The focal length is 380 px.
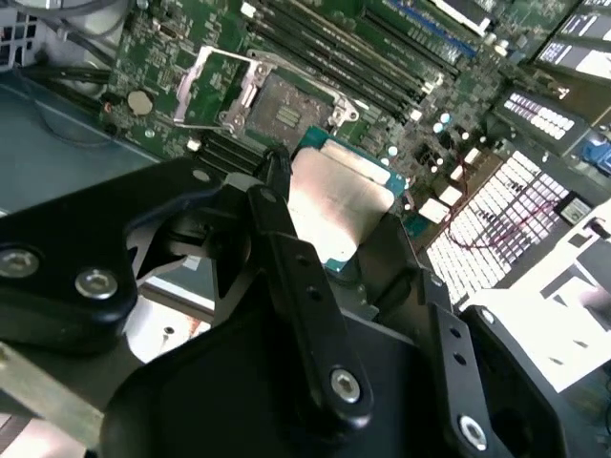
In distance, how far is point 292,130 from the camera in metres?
0.325

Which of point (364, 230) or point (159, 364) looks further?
point (364, 230)

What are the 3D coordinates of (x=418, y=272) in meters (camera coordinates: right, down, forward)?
(0.038, 0.015, 0.125)

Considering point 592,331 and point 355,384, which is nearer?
point 355,384

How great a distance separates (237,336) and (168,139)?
302mm

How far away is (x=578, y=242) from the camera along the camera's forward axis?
20.3 centimetres

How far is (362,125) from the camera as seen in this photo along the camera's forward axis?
1.061 ft

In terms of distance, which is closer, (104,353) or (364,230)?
(104,353)

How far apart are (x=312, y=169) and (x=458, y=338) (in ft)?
0.265

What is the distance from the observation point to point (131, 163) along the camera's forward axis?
1.042ft

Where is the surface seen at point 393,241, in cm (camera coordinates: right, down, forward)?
(3.4, 0.6, 14.5)

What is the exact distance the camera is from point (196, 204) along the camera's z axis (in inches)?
4.00

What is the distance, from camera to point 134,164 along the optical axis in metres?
0.318

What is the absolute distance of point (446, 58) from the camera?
29.3 cm

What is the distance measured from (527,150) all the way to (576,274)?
176 mm

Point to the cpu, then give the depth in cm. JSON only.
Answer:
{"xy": [334, 204], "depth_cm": 15.5}

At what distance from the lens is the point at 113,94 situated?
1.030ft

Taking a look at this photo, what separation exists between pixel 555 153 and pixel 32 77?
0.399 metres
